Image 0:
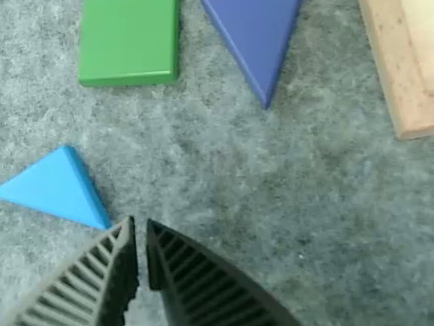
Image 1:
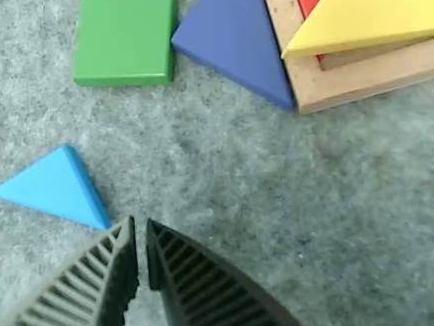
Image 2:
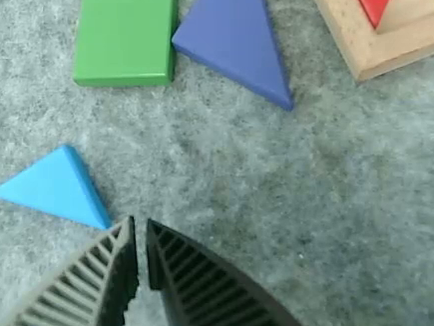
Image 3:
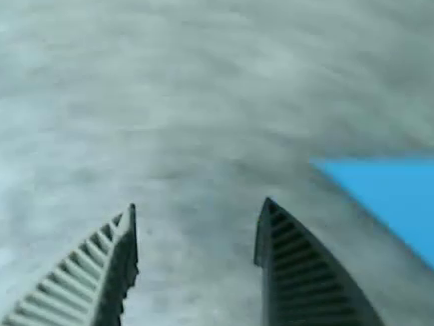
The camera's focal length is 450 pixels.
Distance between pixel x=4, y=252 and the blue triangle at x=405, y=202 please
4.5 inches

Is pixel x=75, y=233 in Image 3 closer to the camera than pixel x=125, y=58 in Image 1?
Yes

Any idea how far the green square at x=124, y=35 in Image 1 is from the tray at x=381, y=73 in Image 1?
3.6 inches

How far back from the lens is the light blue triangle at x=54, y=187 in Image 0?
6.3 inches

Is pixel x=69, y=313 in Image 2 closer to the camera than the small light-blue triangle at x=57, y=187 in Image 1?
Yes

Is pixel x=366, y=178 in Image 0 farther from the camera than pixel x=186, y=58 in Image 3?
Yes

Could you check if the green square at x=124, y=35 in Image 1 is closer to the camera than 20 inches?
Yes

